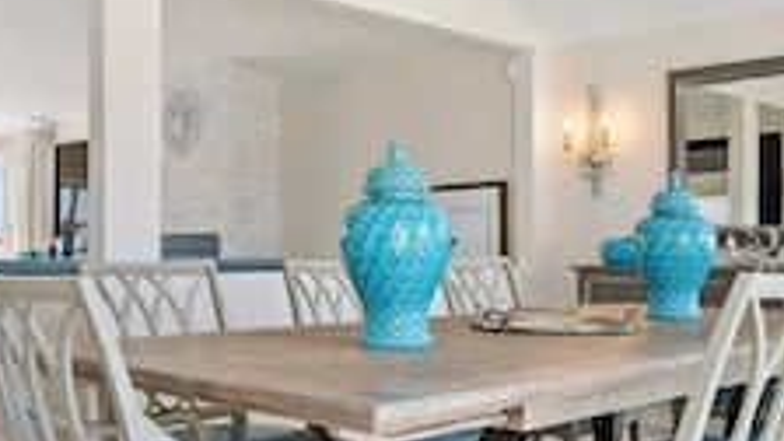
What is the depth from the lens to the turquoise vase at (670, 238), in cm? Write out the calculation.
Edges: (675, 172), (675, 322)
Real size across the line of sight ≈ 40.1 cm
Apparent size = 322 - 172 = 150 px
Focal length ≈ 1000 px
Depth = focal length × real size / apparent size = 1000 × 40.1 / 150 = 267.3 cm
